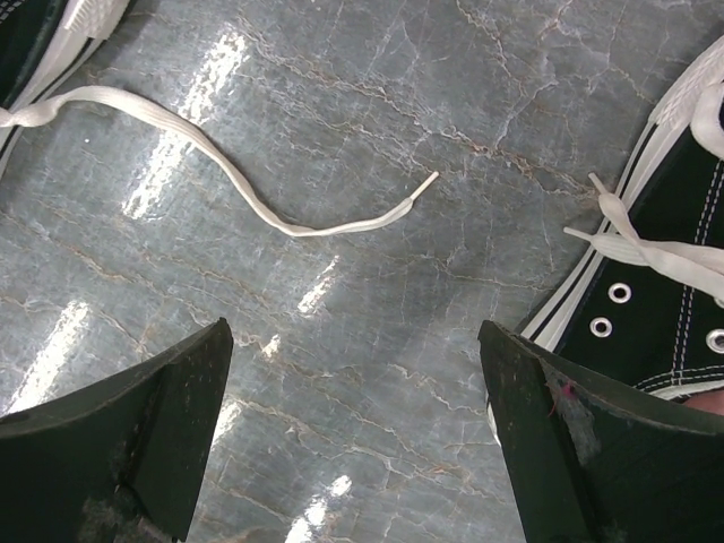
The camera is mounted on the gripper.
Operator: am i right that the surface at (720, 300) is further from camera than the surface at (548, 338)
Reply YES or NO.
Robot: NO
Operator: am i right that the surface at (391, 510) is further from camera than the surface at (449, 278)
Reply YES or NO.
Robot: YES
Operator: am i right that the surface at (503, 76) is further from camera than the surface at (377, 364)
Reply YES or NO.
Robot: NO
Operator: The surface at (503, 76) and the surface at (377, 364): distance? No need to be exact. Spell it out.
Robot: sixteen centimetres
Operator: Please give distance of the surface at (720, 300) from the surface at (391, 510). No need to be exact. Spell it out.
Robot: twenty-two centimetres
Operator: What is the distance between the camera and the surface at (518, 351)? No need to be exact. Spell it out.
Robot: eleven centimetres
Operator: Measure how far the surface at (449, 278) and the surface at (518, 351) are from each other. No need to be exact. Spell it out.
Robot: twelve centimetres
